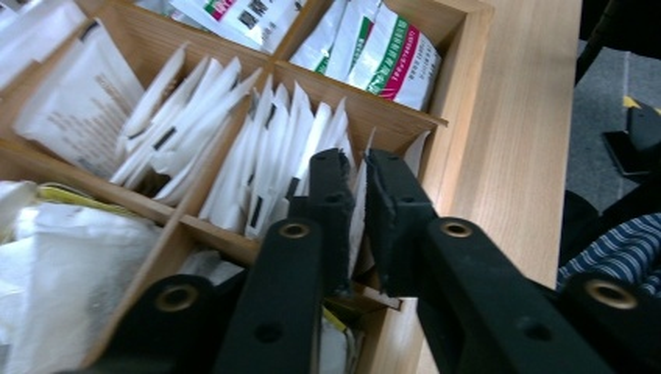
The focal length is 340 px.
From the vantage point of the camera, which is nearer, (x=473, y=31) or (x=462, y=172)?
(x=473, y=31)

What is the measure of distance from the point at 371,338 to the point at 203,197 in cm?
6.7

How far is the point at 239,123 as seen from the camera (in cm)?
11.7

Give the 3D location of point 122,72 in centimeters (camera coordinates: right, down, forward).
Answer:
(-9.0, -5.0, 14.4)

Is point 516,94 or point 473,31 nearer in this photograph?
point 473,31

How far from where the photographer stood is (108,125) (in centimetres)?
14.6

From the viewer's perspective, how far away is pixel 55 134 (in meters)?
0.124

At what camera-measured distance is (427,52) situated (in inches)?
6.58

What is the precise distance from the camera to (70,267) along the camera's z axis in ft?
0.322

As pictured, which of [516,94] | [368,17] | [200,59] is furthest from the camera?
[516,94]

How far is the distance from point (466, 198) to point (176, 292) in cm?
18.0

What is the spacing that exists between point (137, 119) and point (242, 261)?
0.071 metres

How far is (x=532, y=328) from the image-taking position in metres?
0.051

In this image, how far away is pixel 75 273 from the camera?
99mm

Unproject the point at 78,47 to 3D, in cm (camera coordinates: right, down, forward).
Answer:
(-9.2, -5.1, 12.3)

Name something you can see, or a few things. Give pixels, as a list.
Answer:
- white sachet (359, 194)

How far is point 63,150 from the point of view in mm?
129
